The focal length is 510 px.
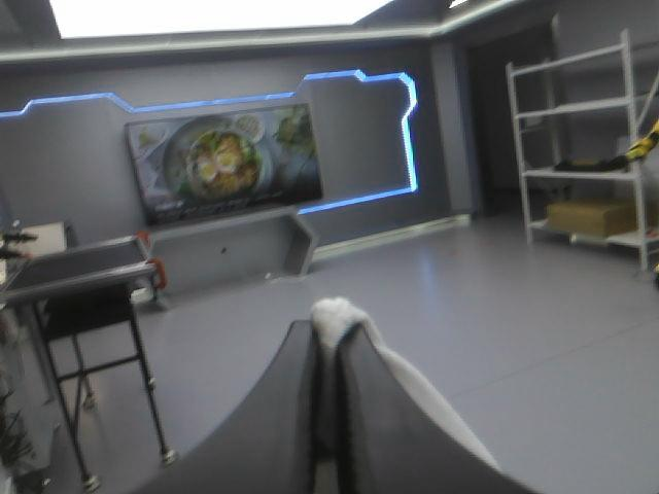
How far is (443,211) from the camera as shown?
5.847 meters

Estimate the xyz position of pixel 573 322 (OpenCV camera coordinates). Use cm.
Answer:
(154.2, 63.0, 320.1)

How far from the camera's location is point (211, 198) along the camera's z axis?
188.23 inches

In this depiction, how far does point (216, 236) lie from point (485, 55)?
361.9 cm

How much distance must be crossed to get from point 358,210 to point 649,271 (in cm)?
266.1

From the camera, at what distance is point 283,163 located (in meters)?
5.004

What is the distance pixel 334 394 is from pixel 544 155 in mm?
5794

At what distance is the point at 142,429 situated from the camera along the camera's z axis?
279.4cm

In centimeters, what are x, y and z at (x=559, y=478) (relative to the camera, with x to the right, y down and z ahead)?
(88.2, 96.8, 193.8)

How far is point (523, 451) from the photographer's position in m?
2.120

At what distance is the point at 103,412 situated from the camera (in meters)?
3.066

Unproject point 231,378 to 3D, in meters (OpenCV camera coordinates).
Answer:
(-0.588, 0.980, 3.194)

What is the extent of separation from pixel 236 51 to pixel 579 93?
3359 mm

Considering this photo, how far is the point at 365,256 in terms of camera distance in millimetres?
5424

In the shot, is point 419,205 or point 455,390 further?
point 419,205

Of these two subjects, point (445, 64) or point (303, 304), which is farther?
point (445, 64)

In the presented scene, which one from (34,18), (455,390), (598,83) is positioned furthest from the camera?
(598,83)

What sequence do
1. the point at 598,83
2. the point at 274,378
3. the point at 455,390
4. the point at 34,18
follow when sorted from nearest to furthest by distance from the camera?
the point at 274,378, the point at 455,390, the point at 34,18, the point at 598,83

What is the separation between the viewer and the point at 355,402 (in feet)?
0.268

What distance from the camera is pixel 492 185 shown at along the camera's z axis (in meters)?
6.082

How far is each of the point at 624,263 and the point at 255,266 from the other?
10.693 feet

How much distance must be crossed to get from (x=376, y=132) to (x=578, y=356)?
3.229 meters

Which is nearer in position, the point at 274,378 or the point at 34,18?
the point at 274,378
